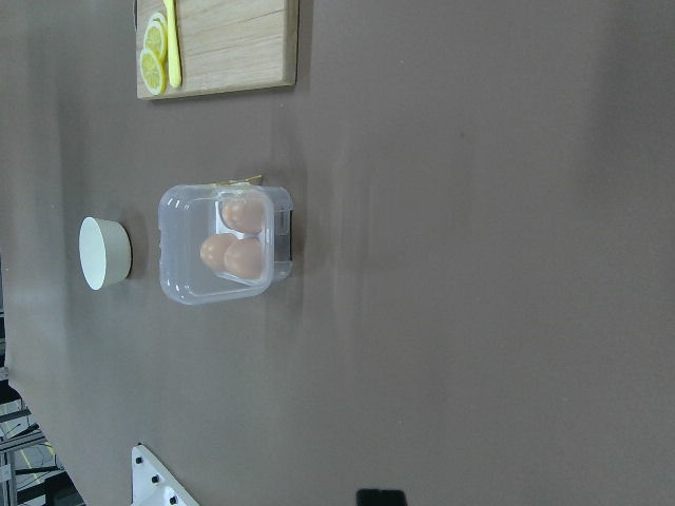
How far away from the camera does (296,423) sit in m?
0.517

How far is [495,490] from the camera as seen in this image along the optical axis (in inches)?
13.94

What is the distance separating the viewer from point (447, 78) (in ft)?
1.156

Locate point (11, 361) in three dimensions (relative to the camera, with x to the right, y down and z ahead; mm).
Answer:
(-1082, 362, 1605)

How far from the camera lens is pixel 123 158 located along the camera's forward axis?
0.782 meters

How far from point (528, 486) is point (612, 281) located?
0.508 feet

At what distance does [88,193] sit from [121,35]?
0.311 metres

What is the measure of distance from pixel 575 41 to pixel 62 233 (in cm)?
106.3

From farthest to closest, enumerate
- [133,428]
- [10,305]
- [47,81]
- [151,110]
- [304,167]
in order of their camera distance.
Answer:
[10,305]
[47,81]
[133,428]
[151,110]
[304,167]

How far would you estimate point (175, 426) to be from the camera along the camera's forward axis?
73.2cm

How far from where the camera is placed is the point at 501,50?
0.321m

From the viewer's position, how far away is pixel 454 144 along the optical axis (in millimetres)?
353

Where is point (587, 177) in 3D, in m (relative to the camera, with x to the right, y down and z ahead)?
(0.149, -0.044, 0.291)

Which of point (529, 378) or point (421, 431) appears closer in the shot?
point (529, 378)

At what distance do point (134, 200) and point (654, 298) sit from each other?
2.327 feet

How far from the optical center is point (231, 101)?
1.806 feet

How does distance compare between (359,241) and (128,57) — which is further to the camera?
(128,57)

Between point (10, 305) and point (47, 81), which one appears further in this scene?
point (10, 305)

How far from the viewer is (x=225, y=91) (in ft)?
1.774

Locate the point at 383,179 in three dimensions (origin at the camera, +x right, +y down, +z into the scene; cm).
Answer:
(3.7, -5.9, 40.3)

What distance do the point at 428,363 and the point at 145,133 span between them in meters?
0.552

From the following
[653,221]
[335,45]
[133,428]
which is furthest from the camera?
[133,428]

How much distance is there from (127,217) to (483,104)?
0.640 metres
